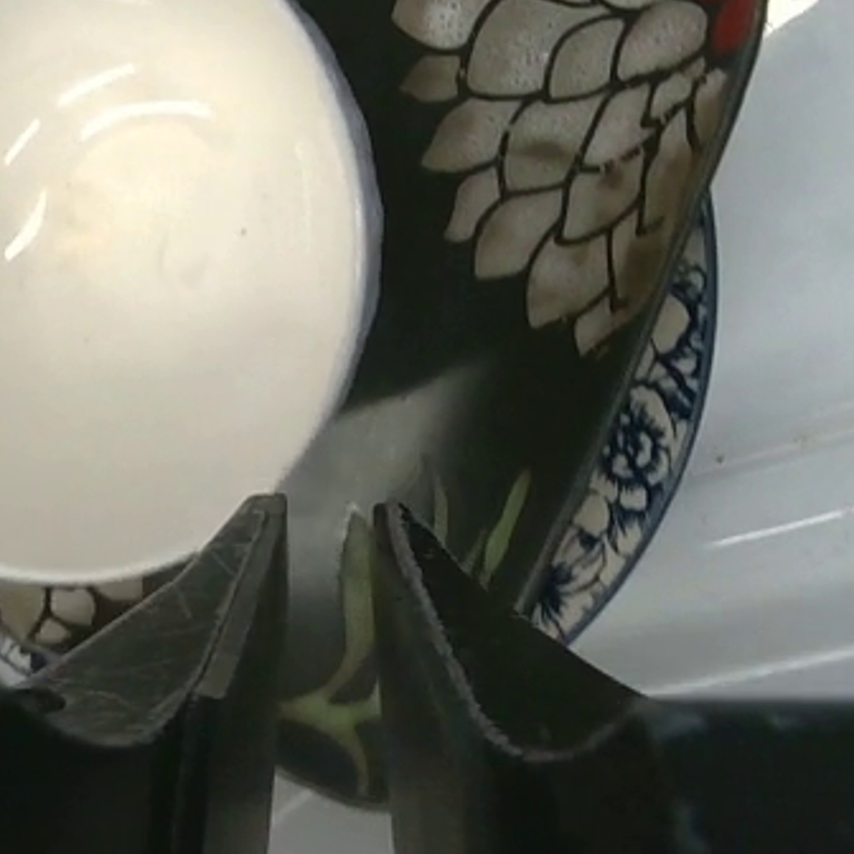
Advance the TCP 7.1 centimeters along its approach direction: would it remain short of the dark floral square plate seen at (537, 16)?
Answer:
yes
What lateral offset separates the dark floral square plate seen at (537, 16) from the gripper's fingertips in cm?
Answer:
3.9 centimeters right, roughly.
